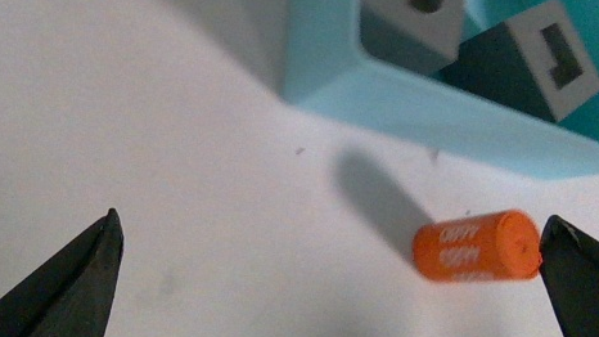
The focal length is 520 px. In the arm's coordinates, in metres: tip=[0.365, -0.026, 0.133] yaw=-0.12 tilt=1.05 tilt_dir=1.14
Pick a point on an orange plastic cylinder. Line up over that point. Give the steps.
Orange plastic cylinder: pixel (485, 247)
Going straight down, the gripper lands at: (90, 304)
Offset right in the image ≈ 0.226 m
Offset up in the image ≈ 0.042 m
Image right, in the arm's axes = (cos(yaw), sin(yaw)) = (cos(-0.12), sin(-0.12)) = (0.993, -0.120)
Image up, in the arm's axes = (-sin(yaw), cos(yaw)) = (0.120, 0.993)
Move = offset right * image right + offset up * image up = 0.226 * (0.993, -0.120) + 0.042 * (0.120, 0.993) = (0.229, 0.015) m
Target = tip + move = (0.365, -0.026) + (0.229, 0.015) = (0.594, -0.011) m
Length of the move = sqrt(0.229^2 + 0.015^2) = 0.229 m
Already lined up (within 0.02 m)? 0.229 >= 0.02, so no
